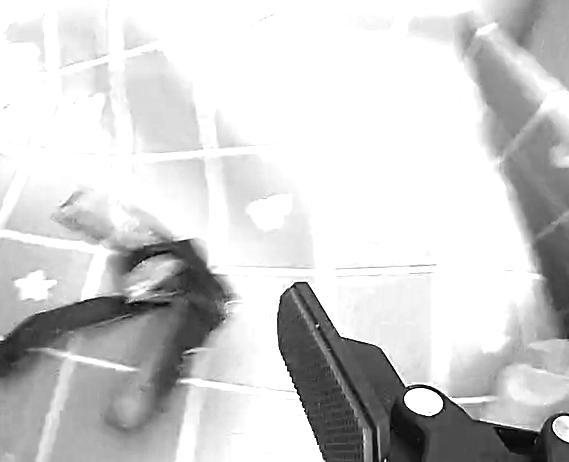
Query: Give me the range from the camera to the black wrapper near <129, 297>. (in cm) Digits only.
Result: 19.7
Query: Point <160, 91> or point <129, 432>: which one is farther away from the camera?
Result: point <160, 91>
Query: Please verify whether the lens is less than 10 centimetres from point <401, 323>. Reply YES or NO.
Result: NO.
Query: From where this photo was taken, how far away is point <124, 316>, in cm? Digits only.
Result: 19.9
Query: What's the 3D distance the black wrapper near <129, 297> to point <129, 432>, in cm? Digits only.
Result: 5.1
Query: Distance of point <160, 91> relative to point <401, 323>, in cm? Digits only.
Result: 13.6
